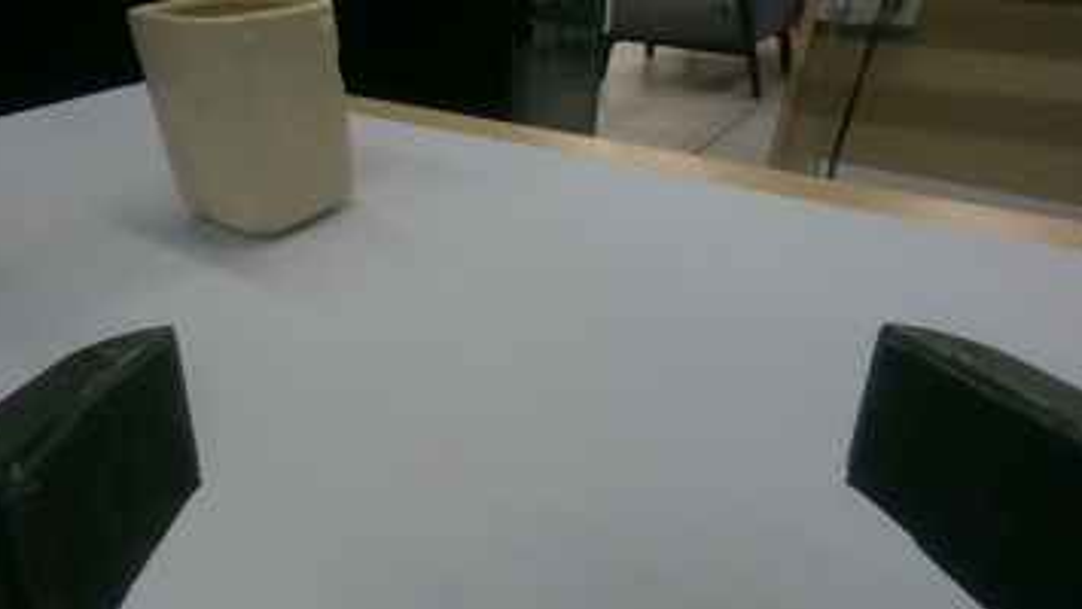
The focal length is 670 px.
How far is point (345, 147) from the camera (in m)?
0.369
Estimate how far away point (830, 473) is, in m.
0.209
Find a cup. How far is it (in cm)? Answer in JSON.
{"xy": [236, 53], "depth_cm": 30.0}
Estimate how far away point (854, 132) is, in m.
1.367
